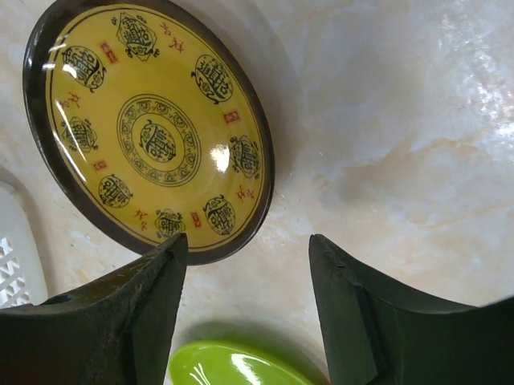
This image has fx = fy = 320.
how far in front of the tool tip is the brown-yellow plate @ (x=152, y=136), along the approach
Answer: In the gripper's forward direction, the gap from the tips to the brown-yellow plate measures 5.9 centimetres.
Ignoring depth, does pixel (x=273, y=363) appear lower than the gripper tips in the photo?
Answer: Yes.
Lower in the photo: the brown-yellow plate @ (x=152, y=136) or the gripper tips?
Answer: In the photo, the gripper tips appear lower than the brown-yellow plate @ (x=152, y=136).
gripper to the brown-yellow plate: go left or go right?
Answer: Compared with the jaws, the brown-yellow plate is off to the left.
